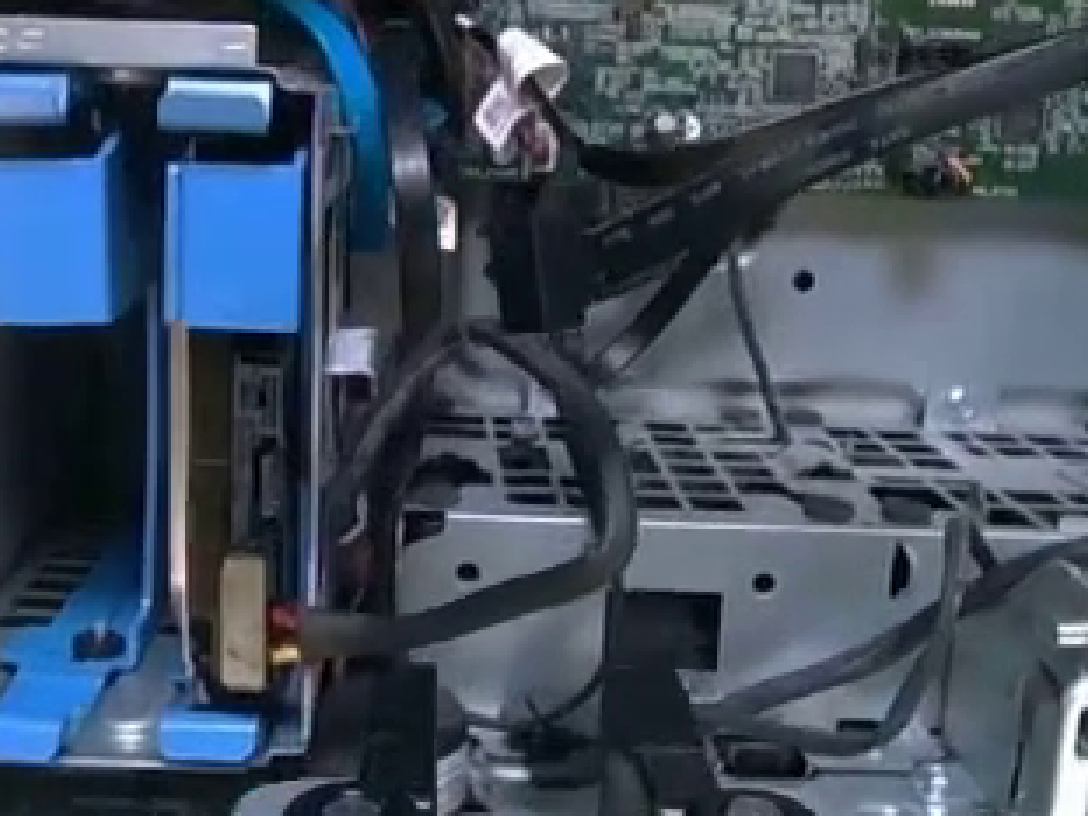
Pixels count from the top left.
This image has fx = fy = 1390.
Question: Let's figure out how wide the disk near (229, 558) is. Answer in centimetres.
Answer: 1.7 centimetres wide.

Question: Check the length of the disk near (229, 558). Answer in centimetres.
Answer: Around 5.7 centimetres long.

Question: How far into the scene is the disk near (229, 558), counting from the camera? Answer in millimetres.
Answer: Looks like 228 millimetres.

